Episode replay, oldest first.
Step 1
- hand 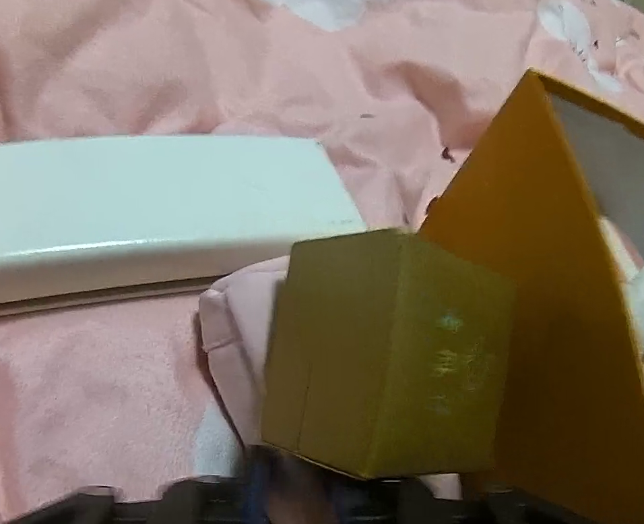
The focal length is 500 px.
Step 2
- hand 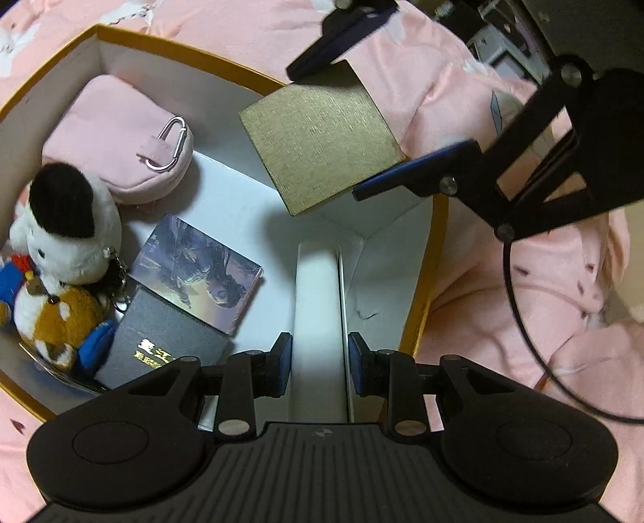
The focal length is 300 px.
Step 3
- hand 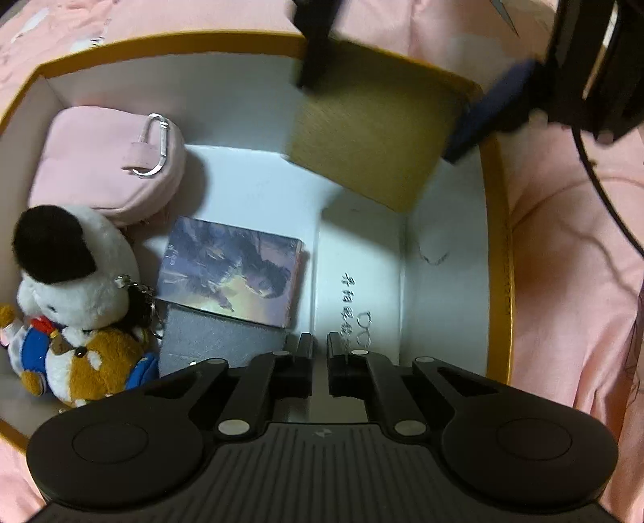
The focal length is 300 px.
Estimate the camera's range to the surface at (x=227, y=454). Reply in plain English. It's about 51 mm away.
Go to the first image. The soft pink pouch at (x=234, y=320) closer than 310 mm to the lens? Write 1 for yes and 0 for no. 1
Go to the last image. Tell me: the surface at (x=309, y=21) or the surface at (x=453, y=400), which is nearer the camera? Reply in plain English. It looks like the surface at (x=453, y=400) is nearer.
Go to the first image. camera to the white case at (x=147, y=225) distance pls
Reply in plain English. It's 158 mm away.
